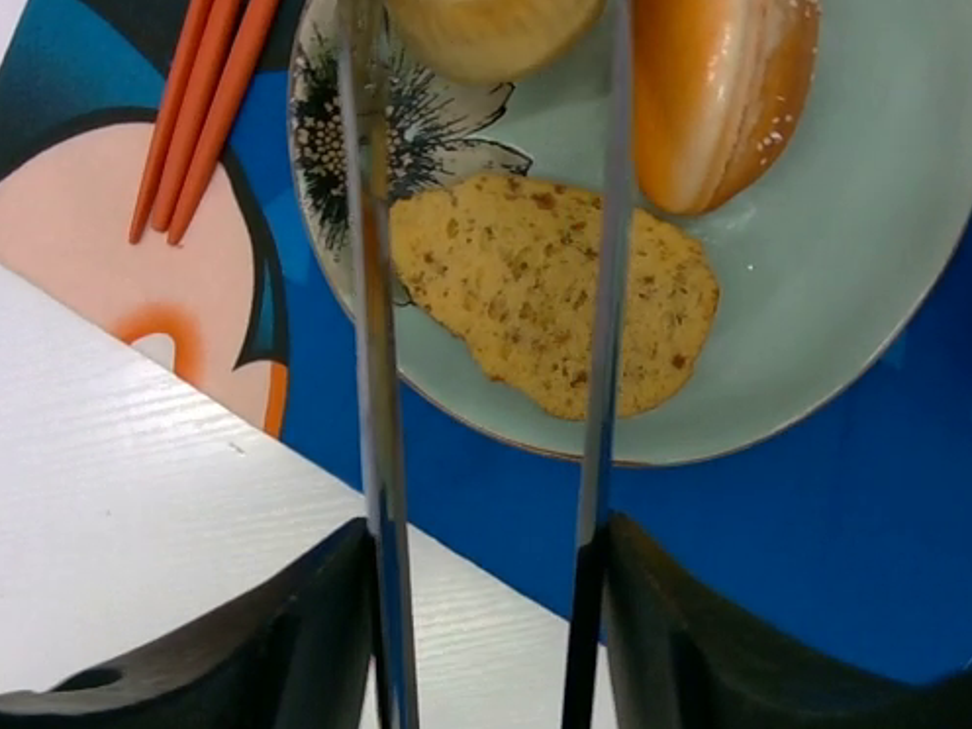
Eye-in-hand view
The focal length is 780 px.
Input: Would the gripper still be short of the round bun near (724, 26) after advancing 30 centimeters in the direction it points?
Output: No.
Input: Test item: indicate whether the pale green plate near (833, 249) is located left or right of the gripper.
Output: right
Input: How far apart sideways are the gripper tips and the blue placemat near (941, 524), and in what direction in centimeters? Just the number. Positive means right.
Output: 14.0
Input: Please estimate how far the pale green plate lies ahead of the gripper tips along its pointing axis. In centimeters, please. Just the number.
Output: 10.6
Input: What lateral correction lines the TCP up with the round bun near (724, 26) in centimeters? Just the number. Count right as positive.
Output: 5.7
